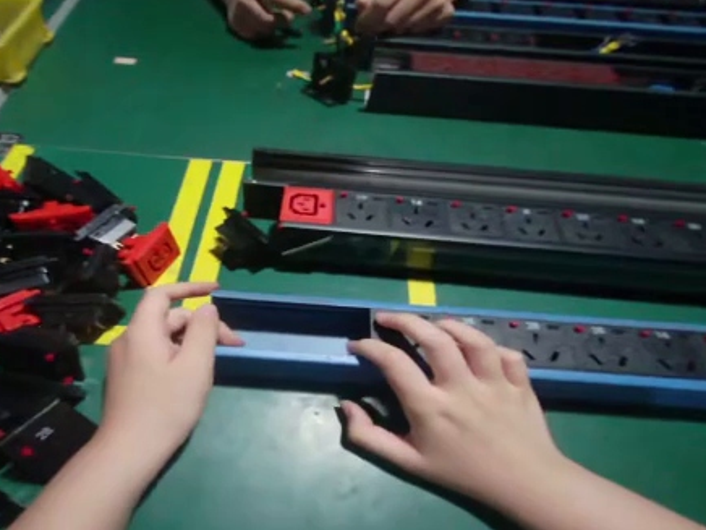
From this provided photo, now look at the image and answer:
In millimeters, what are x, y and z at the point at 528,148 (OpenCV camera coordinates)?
(168, -151, 560)

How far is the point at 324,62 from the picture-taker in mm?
587

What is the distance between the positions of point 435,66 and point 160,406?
0.52 meters

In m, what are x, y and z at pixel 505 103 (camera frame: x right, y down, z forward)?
(0.150, -0.218, 0.581)

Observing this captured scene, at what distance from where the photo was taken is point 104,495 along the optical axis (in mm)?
208

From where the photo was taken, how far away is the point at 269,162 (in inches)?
17.95

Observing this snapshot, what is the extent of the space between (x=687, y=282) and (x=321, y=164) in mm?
328

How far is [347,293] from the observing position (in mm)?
394

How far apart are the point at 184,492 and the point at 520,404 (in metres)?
0.21

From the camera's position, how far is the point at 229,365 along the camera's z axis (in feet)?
1.05

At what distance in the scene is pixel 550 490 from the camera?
26.3cm

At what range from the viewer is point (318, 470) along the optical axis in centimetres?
28.9

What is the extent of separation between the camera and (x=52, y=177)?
1.291 feet

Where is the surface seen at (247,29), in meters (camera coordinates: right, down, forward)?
(-0.135, -0.380, 0.648)

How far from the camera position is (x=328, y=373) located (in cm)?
33.7
